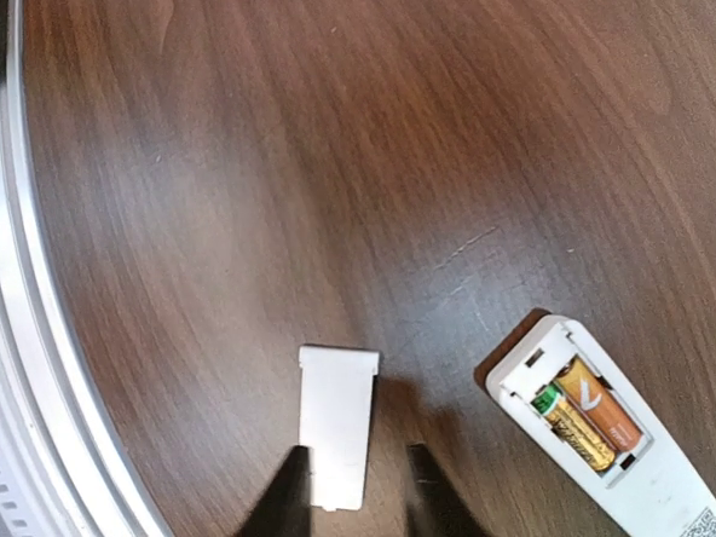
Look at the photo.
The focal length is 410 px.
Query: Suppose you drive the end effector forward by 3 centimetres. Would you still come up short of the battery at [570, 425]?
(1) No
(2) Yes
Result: (1) No
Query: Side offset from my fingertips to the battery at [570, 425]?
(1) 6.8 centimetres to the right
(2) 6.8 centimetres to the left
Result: (1) 6.8 centimetres to the right
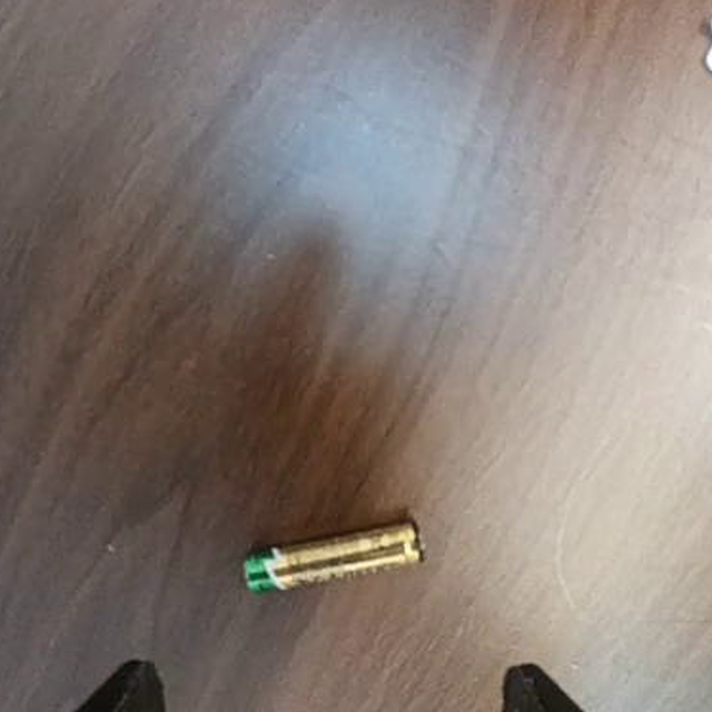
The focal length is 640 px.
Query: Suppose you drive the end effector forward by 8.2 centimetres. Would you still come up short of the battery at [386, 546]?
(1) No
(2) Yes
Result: (1) No
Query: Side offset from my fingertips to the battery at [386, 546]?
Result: 1.4 centimetres to the right
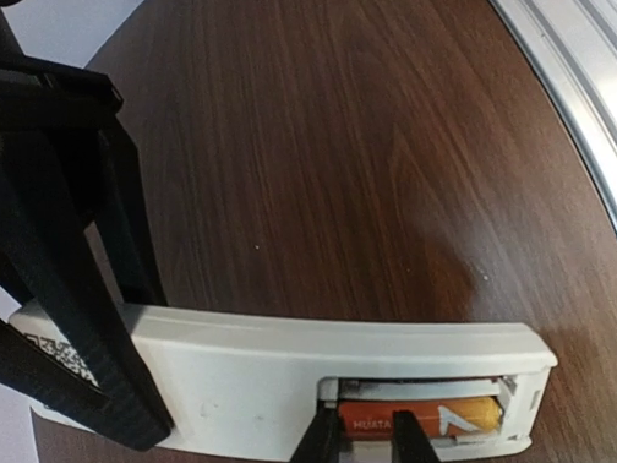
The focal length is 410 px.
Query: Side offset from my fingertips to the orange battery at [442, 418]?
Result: 2.0 centimetres to the right
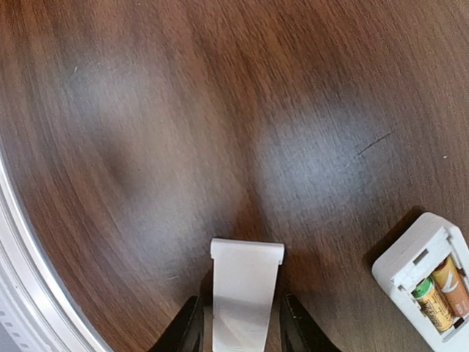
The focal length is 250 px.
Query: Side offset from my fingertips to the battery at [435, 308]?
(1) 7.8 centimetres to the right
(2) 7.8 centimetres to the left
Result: (1) 7.8 centimetres to the right
